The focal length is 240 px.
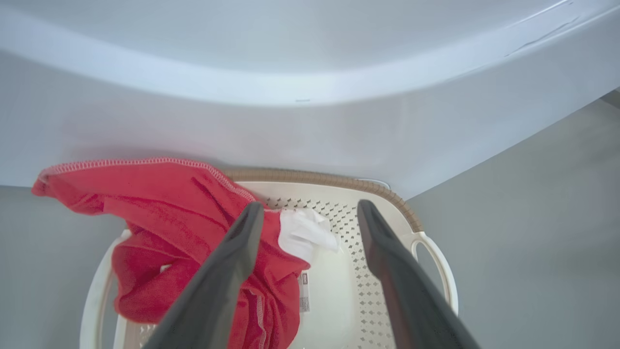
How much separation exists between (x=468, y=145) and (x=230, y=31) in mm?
228

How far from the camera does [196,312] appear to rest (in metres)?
0.061

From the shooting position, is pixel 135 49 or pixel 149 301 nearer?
pixel 135 49

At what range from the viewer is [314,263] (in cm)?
34.6

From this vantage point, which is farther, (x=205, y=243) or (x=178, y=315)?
(x=205, y=243)

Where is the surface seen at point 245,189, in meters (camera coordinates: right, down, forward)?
(-0.071, 0.002, 0.249)

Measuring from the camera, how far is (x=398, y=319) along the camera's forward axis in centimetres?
6.3

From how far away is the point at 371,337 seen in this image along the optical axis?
1.002 ft

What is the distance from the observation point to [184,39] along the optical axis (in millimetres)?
132

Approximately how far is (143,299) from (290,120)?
17.5 cm

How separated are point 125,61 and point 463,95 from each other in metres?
0.221

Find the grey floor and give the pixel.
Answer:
[533,217]

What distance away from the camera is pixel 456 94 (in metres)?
0.162

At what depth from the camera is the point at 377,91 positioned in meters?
0.159

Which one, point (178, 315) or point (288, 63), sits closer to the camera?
point (178, 315)

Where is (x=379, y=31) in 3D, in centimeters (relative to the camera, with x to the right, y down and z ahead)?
(3.9, -9.2, 13.6)

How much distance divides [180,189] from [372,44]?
0.175 metres

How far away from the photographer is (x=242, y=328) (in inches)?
9.84
